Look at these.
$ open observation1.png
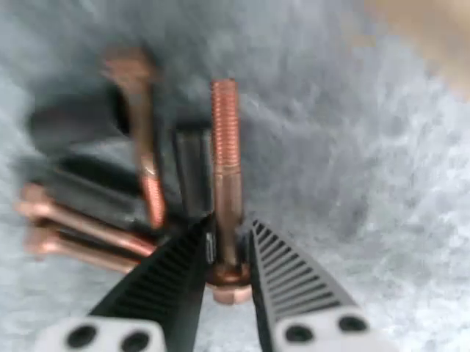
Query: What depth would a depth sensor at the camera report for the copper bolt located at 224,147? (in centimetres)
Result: roughly 11.8 cm
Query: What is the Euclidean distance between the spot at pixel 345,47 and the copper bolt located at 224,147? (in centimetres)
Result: roughly 6.1 cm
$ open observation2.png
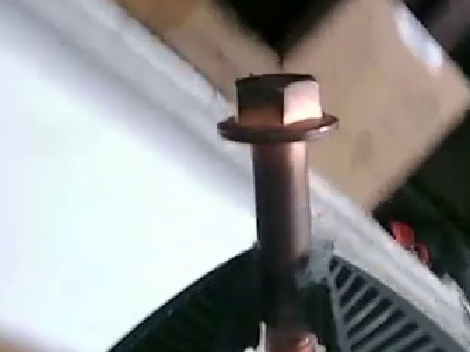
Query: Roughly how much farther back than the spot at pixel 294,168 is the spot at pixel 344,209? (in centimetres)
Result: roughly 60.3 cm
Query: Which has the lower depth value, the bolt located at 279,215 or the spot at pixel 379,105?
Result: the bolt located at 279,215
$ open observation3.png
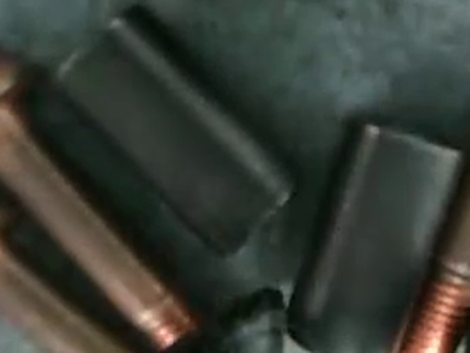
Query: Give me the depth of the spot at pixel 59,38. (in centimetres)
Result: roughly 12.1 cm
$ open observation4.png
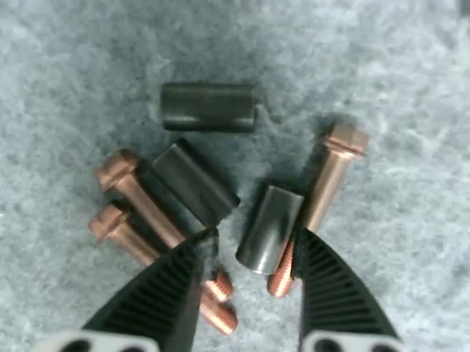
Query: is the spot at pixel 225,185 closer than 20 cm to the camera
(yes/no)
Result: yes
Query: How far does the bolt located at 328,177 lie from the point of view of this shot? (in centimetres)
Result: roughly 12.5 cm
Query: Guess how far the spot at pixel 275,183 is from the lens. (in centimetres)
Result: roughly 13.1 cm
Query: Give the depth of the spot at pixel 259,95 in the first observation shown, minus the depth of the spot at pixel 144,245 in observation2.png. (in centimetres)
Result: -45.2 cm
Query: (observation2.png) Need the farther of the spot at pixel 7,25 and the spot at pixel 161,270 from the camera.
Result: the spot at pixel 161,270
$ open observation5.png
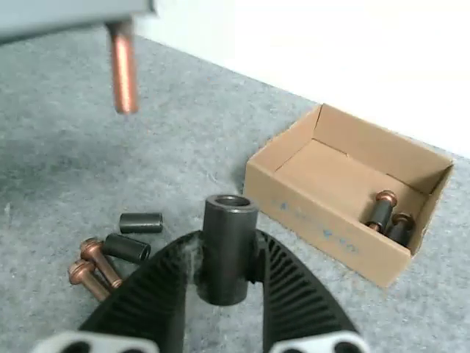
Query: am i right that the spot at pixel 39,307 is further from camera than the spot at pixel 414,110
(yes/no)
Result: no
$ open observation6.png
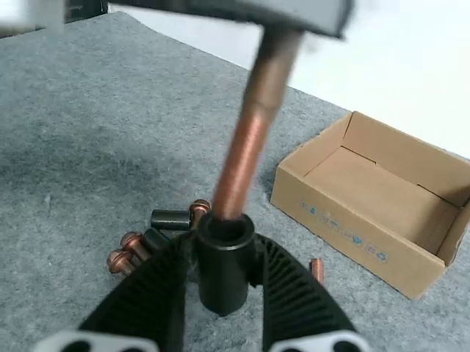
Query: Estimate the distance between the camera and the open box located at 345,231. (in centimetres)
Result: roughly 28.1 cm
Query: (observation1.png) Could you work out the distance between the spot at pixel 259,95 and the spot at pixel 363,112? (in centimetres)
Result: roughly 4.4 cm
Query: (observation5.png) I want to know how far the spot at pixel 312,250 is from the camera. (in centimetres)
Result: roughly 29.7 cm
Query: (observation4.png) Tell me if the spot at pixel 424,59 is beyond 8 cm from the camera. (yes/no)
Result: yes
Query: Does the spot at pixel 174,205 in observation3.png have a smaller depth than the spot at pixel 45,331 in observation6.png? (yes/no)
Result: yes
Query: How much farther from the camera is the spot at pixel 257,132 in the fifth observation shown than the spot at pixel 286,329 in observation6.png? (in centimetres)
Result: 34.1 cm
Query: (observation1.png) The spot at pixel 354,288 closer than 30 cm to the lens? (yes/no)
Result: yes
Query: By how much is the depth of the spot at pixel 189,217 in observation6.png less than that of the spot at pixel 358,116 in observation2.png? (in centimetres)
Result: 44.3 cm
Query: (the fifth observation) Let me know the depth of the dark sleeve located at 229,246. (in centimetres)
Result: roughly 11.0 cm
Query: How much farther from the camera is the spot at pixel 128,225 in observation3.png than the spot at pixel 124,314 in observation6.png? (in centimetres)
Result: 4.2 cm
